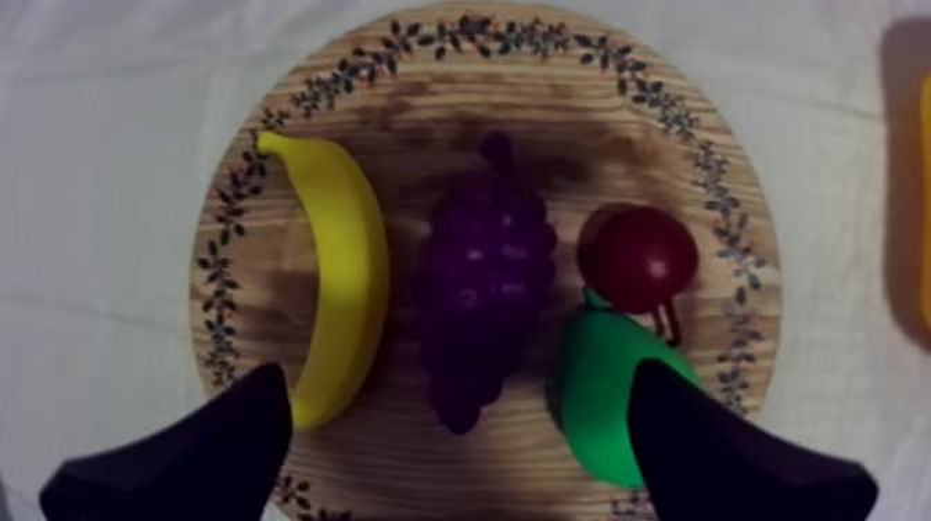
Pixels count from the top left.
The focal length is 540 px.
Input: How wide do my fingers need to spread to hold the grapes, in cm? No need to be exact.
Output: Somewhere near 5 cm.
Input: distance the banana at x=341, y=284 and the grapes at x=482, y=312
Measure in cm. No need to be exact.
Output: About 6 cm.
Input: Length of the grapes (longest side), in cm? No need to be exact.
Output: Roughly 13 cm.
